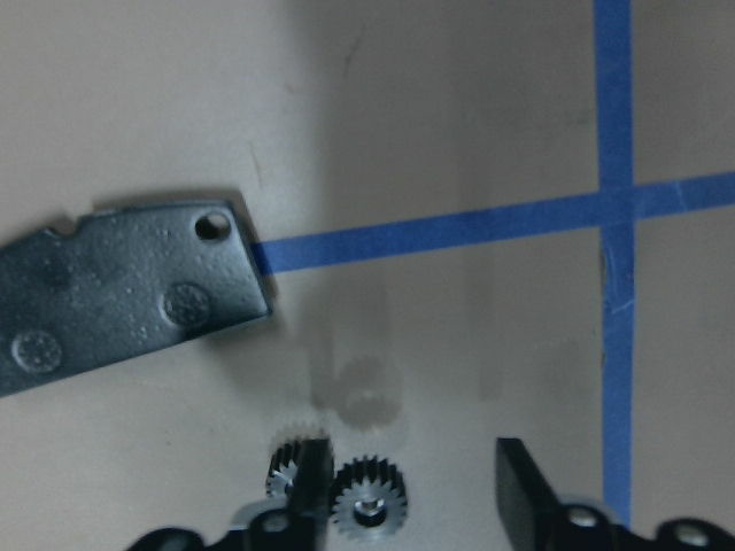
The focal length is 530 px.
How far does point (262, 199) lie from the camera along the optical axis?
151 millimetres

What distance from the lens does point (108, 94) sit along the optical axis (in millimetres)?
141

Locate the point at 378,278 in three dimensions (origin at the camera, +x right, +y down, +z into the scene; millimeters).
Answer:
(2, 0, 160)

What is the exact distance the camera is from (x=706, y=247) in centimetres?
16.1

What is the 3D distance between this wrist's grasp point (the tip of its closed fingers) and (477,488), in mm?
38

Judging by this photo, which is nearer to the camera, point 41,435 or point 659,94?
point 659,94

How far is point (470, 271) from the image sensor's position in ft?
0.53

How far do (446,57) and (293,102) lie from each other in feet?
0.14

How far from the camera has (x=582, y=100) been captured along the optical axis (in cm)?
14.7

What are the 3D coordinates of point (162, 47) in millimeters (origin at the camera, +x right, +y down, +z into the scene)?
(-54, -60, 138)

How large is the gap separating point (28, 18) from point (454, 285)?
13.4cm

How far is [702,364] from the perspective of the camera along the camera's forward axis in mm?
174

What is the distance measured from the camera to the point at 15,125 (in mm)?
142

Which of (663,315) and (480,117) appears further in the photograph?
(663,315)

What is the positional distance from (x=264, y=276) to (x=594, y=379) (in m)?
0.11

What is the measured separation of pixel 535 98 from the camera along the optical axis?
0.15 meters

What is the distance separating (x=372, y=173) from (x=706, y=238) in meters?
0.10

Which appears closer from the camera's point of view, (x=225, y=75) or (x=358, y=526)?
(x=225, y=75)

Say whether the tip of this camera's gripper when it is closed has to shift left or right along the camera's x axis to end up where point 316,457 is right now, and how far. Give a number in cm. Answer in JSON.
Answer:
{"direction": "left", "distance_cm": 2.7}

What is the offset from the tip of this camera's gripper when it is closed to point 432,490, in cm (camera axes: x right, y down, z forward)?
(0.9, 1.6, 2.4)

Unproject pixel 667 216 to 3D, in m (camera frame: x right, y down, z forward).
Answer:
(0.088, -0.018, 0.158)

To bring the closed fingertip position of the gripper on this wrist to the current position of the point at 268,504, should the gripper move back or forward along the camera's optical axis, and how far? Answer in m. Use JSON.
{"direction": "forward", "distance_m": 0.020}

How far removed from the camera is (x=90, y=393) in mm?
167

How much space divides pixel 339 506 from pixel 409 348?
55mm

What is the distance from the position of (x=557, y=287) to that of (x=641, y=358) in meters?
0.04
